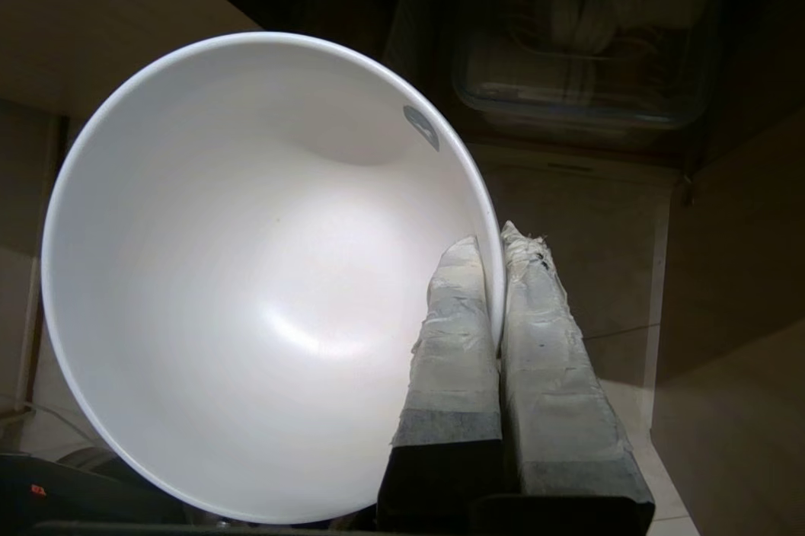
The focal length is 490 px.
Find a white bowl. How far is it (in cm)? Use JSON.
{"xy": [265, 204], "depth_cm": 15.9}
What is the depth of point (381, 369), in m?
0.159
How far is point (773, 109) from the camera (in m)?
0.417
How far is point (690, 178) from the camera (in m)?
0.663
